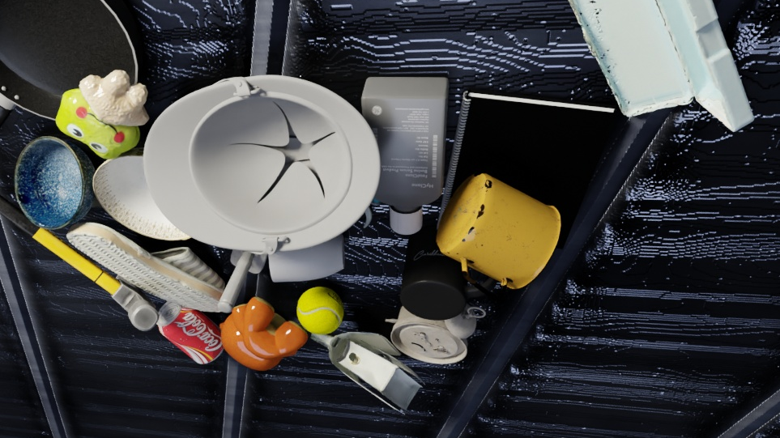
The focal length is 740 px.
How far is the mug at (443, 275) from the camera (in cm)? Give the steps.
Endpoints: (410, 236), (464, 310)
Physical span ≈ 11.1 cm
Span in pixels = √((464 - 410)² + (310 - 236)²) = 92 px
Distance from the camera = focal length · physical span / span in pixels = 740 · 11.1 / 92 = 89.3 cm
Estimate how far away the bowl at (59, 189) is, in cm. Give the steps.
Endpoints: (53, 135), (53, 230)
Physical span ≈ 11.8 cm
Span in pixels = 230 - 135 = 95 px
Distance from the camera = focal length · physical span / span in pixels = 740 · 11.8 / 95 = 91.9 cm
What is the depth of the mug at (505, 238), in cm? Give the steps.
Endpoints: (445, 208), (550, 259)
Physical span ≈ 12.4 cm
Span in pixels = √((550 - 445)² + (259 - 208)²) = 117 px
Distance from the camera = focal length · physical span / span in pixels = 740 · 12.4 / 117 = 78.4 cm
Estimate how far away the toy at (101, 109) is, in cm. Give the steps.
Endpoints: (55, 117), (148, 117)
Physical span ≈ 9.9 cm
Span in pixels = 148 - 55 = 93 px
Distance from the camera = focal length · physical span / span in pixels = 740 · 9.9 / 93 = 78.8 cm
